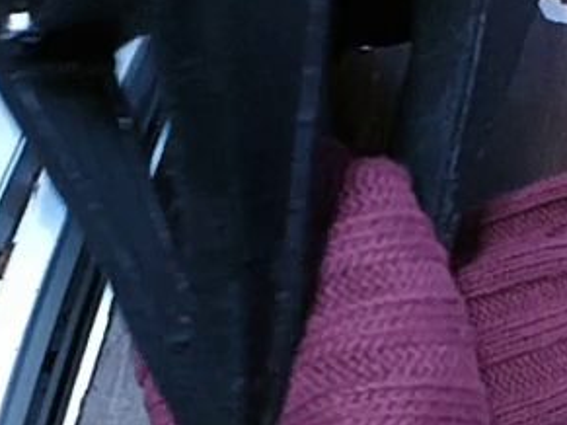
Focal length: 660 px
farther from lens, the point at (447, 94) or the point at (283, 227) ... the point at (447, 94)
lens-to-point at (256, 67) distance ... 63 millimetres
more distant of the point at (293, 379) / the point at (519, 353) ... the point at (519, 353)
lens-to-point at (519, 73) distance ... 149 millimetres
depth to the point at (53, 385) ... 119 millimetres
